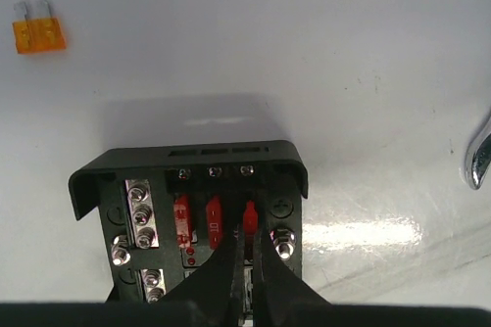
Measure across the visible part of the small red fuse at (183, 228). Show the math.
Actual size: about 2.0 cm
Endpoints: (180, 197), (186, 247)
Size in the image = sqrt((186 - 180)^2 + (247 - 197)^2) = 50 px
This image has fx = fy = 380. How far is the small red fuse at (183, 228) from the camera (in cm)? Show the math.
Depth = focal length * actual size / size in the image = 380 * 2.0 / 50 = 15.2 cm
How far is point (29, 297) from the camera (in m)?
0.201
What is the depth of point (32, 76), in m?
0.161
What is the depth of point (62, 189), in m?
0.179
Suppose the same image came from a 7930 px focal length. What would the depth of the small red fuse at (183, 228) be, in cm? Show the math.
Depth = focal length * actual size / size in the image = 7930 * 2.0 / 50 = 317.2 cm
